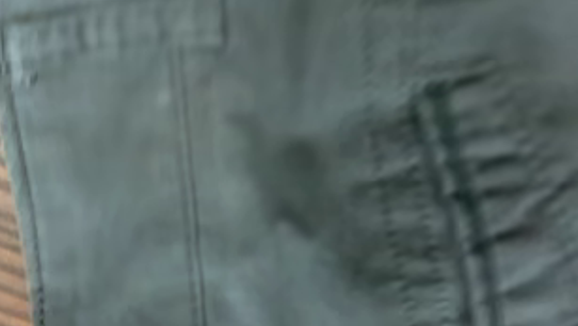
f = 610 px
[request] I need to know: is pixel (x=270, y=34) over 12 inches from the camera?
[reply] Nope
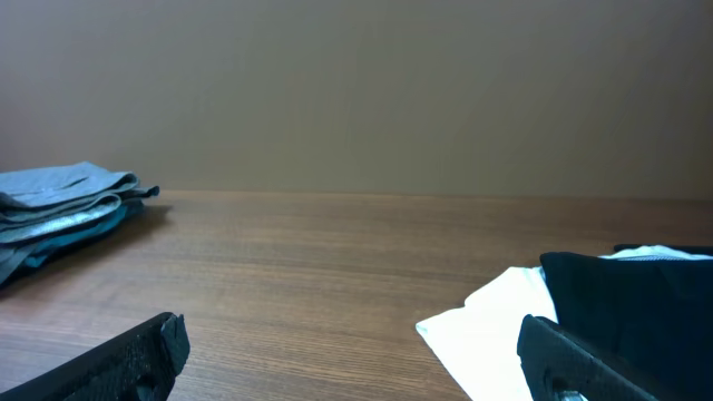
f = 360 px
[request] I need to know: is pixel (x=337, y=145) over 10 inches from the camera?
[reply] Yep
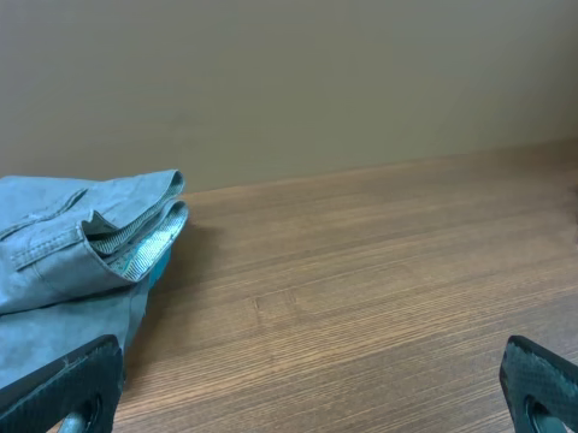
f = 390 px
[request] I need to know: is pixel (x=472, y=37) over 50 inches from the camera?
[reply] Nope
